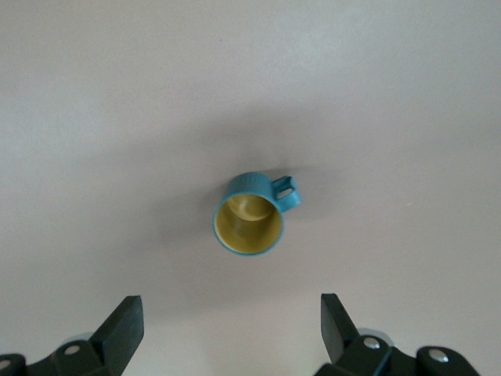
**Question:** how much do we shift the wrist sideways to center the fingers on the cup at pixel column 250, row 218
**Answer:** Roughly 1.1 cm to the right for the cup at pixel column 250, row 218.

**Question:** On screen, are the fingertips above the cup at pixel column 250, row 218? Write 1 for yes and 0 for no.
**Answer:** 0.

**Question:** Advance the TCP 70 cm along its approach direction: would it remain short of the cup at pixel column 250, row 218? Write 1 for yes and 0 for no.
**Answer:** 0

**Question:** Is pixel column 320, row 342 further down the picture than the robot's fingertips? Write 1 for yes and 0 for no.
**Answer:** 1.

